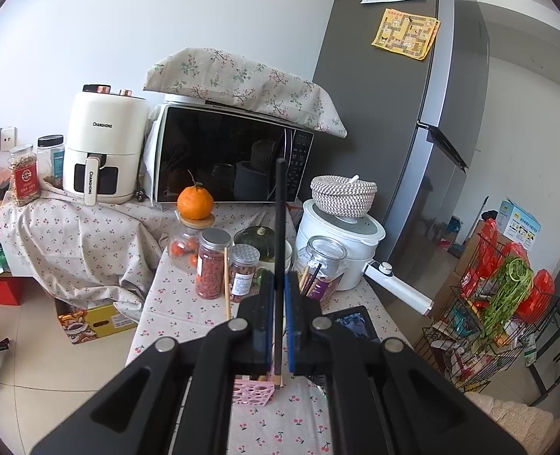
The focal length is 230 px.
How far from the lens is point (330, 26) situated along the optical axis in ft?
2.496

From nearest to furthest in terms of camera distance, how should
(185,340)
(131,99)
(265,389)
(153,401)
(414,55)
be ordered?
(153,401)
(265,389)
(185,340)
(131,99)
(414,55)

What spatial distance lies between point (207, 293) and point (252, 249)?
0.133 m

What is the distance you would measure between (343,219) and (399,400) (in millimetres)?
563

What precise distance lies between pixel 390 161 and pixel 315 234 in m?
0.371

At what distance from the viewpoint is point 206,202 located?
482 mm

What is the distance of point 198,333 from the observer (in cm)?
38.1

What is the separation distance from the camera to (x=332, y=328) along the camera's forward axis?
0.075 meters

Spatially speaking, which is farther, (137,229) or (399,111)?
(399,111)

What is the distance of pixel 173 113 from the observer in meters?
0.442

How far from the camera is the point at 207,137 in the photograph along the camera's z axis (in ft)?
1.704

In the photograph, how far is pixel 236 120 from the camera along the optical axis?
536mm

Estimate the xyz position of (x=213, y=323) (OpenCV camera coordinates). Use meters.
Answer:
(-0.128, 0.185, 0.412)

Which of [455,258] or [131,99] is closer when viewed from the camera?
[131,99]

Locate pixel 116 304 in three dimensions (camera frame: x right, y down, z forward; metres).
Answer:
(-0.475, 0.231, 0.535)

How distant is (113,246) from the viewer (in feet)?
1.619

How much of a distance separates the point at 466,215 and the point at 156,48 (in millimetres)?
3042

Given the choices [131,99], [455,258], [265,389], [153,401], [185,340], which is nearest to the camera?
[153,401]

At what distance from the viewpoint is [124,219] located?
1.634 ft

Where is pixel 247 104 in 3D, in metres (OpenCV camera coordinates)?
(-0.080, -0.299, 0.512)

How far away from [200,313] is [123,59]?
82.5cm

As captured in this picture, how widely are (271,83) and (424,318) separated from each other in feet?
4.238

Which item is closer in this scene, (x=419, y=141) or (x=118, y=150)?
(x=118, y=150)
